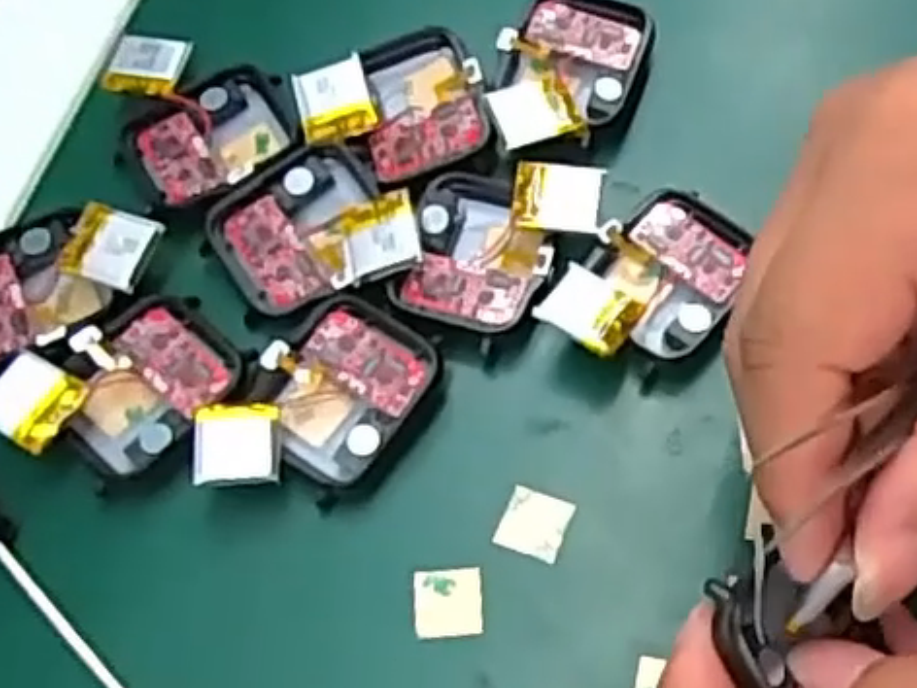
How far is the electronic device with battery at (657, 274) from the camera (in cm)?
29.7
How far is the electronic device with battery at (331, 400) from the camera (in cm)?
28.6
